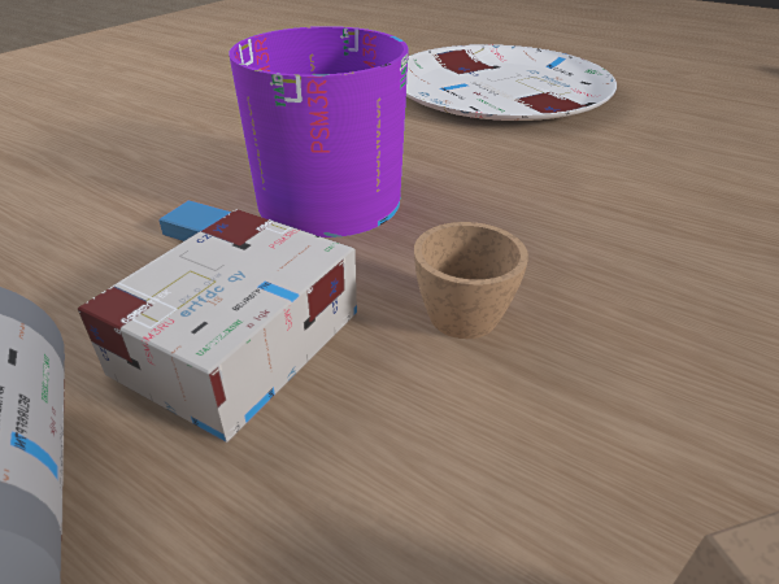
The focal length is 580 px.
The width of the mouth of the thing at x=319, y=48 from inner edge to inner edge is 88 millimeters.
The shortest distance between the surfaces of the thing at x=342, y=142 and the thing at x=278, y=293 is 39 millimeters.
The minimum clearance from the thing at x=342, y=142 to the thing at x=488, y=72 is 101 millimeters.
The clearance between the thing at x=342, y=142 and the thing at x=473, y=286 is 64 millimeters.
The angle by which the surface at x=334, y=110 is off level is 88°.
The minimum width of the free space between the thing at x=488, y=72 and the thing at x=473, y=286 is 200 millimeters.
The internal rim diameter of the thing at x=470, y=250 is 42 millimeters.
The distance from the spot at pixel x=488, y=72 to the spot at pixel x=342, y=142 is 315 millimeters.
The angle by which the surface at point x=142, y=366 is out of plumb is 0°.
